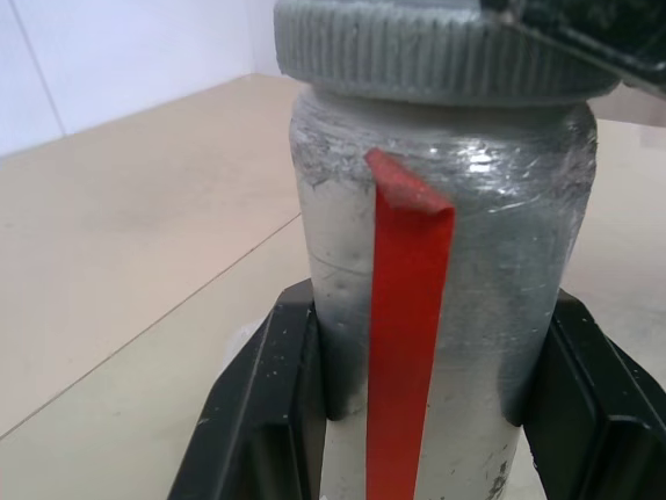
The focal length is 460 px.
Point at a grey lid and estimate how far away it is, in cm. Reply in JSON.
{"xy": [419, 48], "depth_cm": 5.1}
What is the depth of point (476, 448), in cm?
7.9
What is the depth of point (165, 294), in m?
0.290
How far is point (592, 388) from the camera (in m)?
0.062
